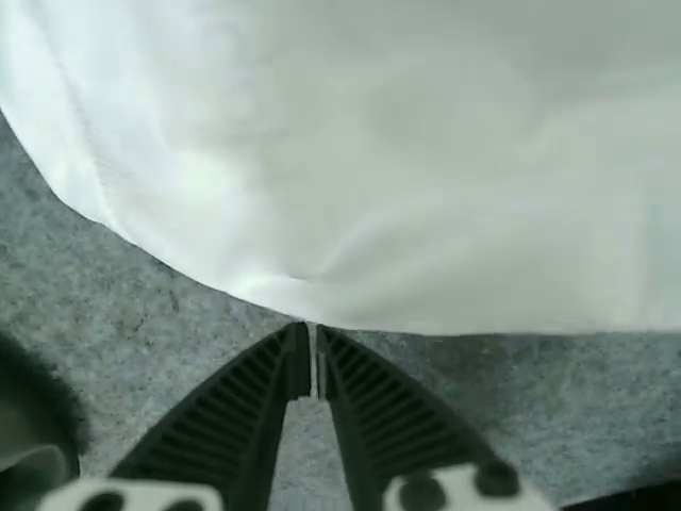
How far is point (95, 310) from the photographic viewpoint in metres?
0.187

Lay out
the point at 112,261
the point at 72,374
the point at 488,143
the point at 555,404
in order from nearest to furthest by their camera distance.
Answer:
the point at 488,143 → the point at 112,261 → the point at 72,374 → the point at 555,404

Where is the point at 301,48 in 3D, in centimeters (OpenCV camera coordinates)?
(-1.1, -5.9, 13.5)

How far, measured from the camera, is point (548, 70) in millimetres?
144

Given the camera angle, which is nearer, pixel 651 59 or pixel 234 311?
pixel 651 59

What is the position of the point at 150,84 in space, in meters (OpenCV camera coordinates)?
(-0.054, -0.049, 0.138)

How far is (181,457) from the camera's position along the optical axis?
0.277ft

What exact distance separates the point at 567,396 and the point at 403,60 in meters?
0.172

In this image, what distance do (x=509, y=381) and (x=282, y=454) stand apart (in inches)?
4.36

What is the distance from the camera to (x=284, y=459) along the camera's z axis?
0.759 ft

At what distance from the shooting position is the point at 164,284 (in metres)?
0.183

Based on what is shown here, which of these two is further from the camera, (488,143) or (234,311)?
(234,311)

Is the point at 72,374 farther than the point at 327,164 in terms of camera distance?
Yes

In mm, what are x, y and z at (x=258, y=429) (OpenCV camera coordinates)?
(-16, 33, 92)

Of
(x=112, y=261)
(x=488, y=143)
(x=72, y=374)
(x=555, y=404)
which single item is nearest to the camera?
(x=488, y=143)

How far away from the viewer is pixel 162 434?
0.292 feet

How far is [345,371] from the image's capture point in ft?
0.367

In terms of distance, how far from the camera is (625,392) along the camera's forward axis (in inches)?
8.82

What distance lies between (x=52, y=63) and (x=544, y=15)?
0.453 feet

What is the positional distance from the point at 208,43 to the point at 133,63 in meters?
0.022

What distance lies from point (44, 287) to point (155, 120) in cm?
8.6

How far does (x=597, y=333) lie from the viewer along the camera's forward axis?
206mm
